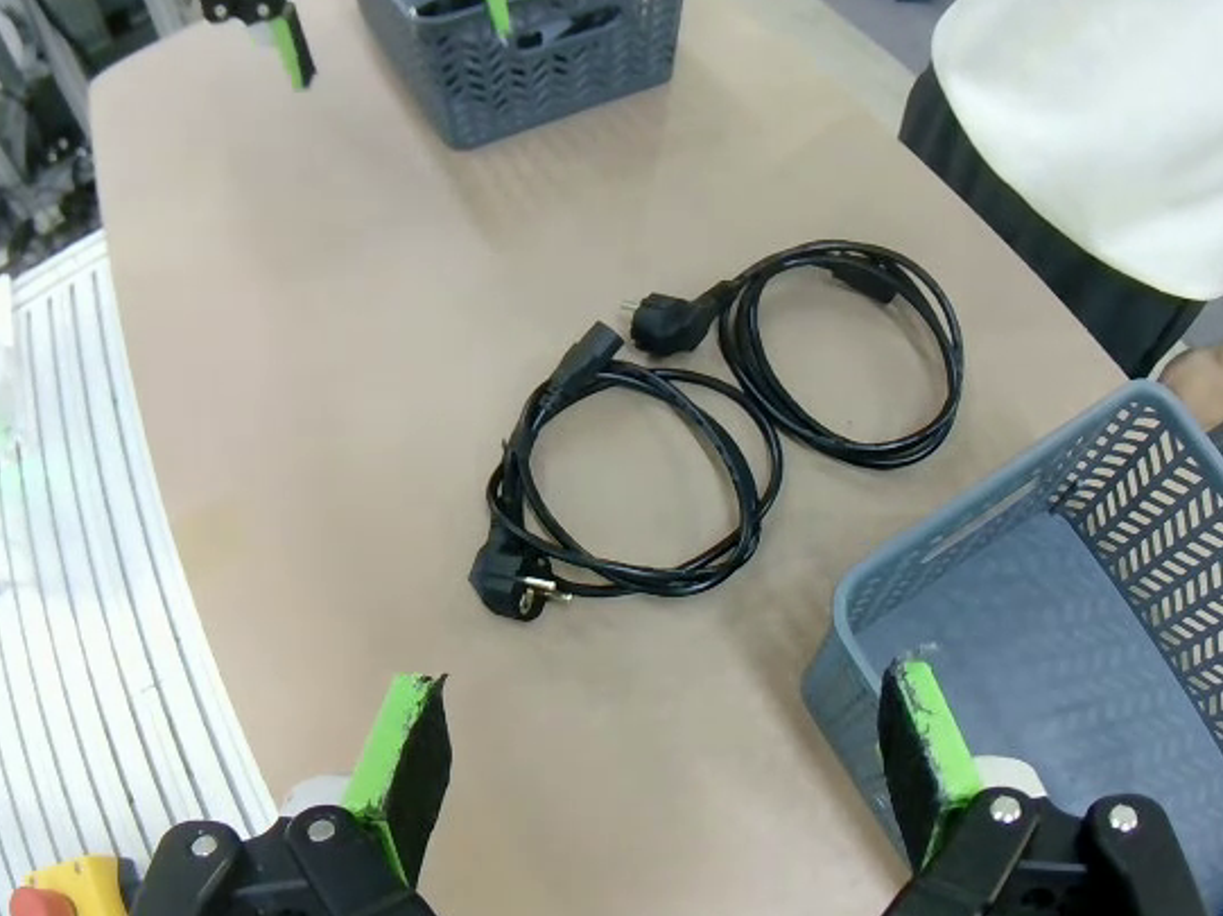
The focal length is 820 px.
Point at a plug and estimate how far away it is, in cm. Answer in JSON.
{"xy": [509, 577], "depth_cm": 40.1}
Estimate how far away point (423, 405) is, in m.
0.48
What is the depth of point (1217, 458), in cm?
34.3
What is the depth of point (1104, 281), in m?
0.57
